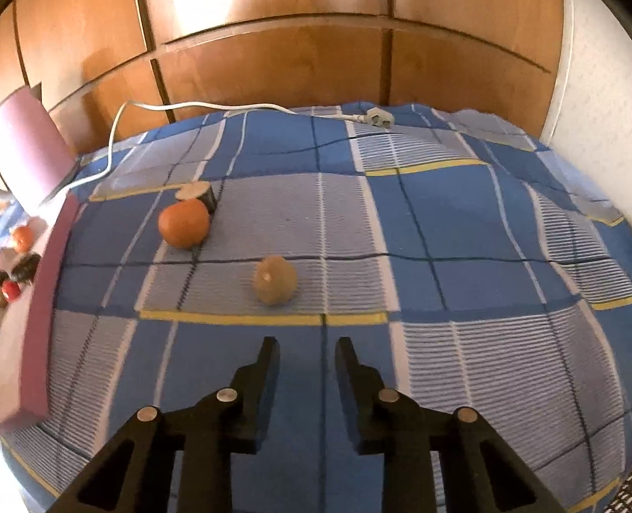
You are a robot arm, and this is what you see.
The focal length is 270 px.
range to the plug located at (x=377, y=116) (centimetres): 30.3
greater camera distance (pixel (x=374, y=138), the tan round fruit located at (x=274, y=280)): pixel (x=374, y=138)
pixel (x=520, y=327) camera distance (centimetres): 13.8
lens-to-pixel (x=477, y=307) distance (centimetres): 15.1
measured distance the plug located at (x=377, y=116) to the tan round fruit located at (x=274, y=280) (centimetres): 26.9
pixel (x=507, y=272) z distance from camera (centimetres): 16.9
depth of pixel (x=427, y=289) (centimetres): 16.2
